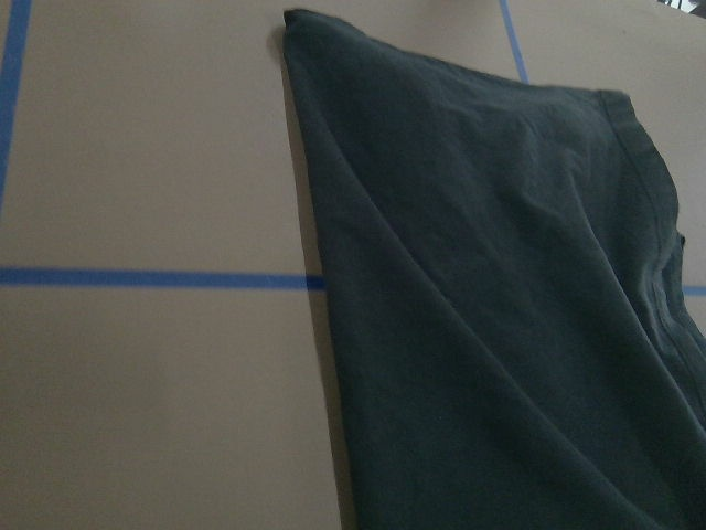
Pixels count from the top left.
| the spot at pixel x=495, y=326 camera depth (centimeters) | 34.8 |
| the spot at pixel x=247, y=388 depth from viewpoint (centimeters) | 27.7 |
| viewer distance to the spot at pixel x=463, y=42 (centimeters) | 46.3 |
| the spot at pixel x=513, y=362 camera range (centimeters) | 34.2 |
| the spot at pixel x=495, y=326 to the spot at pixel x=463, y=42 dist (centimeters) | 26.9 |
| the spot at pixel x=513, y=362 to the spot at pixel x=551, y=489 dist (centimeters) | 8.0 |
| d(the spot at pixel x=38, y=195, the spot at pixel x=571, y=218) (centimeters) | 37.5 |
| the spot at pixel x=571, y=218 z-depth (centimeters) | 41.8 |
